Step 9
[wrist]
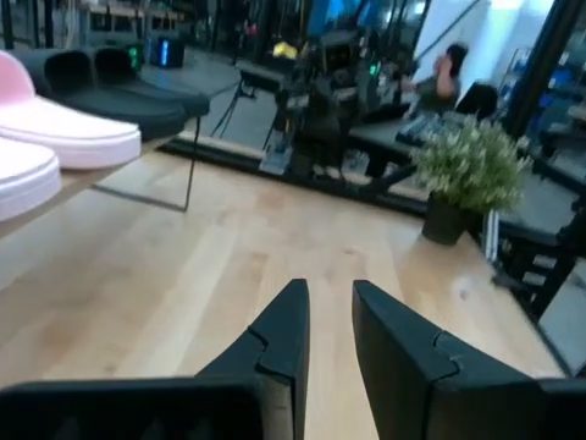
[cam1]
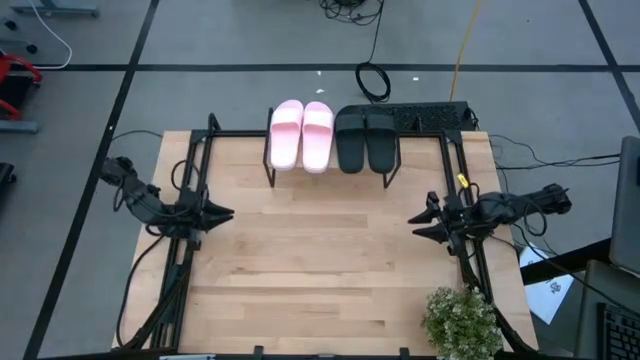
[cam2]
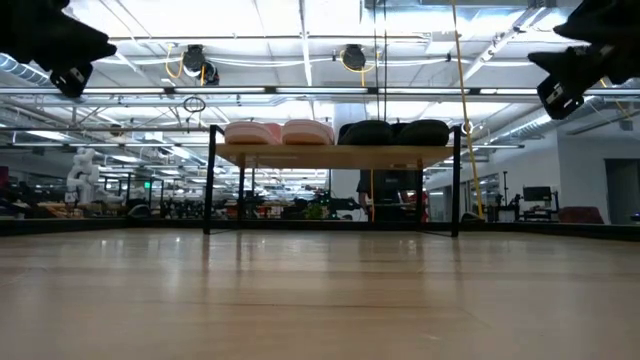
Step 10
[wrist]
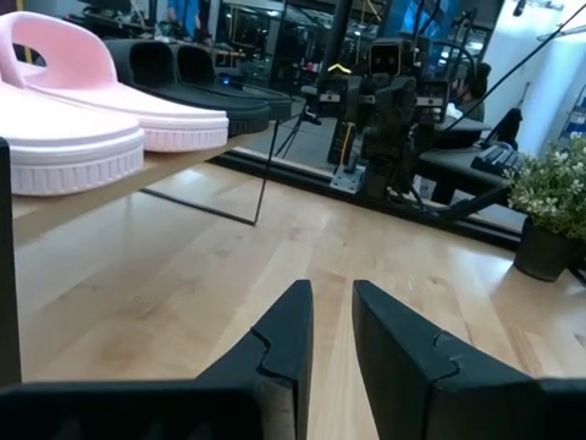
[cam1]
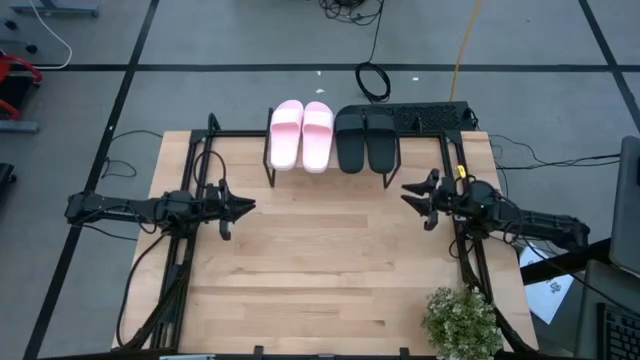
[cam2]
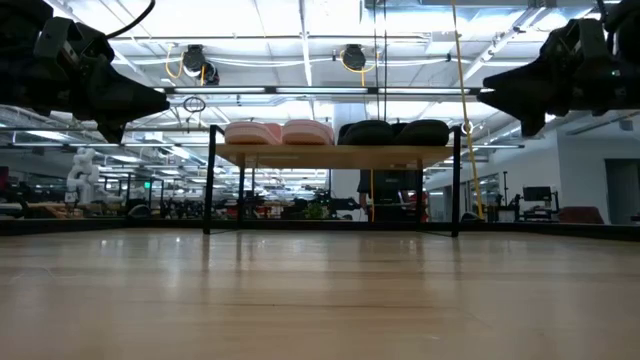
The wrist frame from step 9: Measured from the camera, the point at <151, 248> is fifty centimetres away.
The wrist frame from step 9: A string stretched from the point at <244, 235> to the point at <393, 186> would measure forty-one centimetres.
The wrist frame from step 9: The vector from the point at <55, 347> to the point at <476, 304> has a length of fifty centimetres.
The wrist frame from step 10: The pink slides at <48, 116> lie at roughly nineteen centimetres from the camera.
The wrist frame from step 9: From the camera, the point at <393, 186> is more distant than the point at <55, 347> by fifty-two centimetres.
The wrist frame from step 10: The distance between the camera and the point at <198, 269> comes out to forty-three centimetres.
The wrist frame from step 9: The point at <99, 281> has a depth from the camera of forty-two centimetres.
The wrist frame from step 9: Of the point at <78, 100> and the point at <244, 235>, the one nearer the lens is the point at <78, 100>.
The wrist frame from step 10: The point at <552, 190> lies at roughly fifty-three centimetres from the camera.
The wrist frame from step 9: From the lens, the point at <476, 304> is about fifty-four centimetres away.
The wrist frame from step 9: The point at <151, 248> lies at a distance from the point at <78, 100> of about nineteen centimetres.
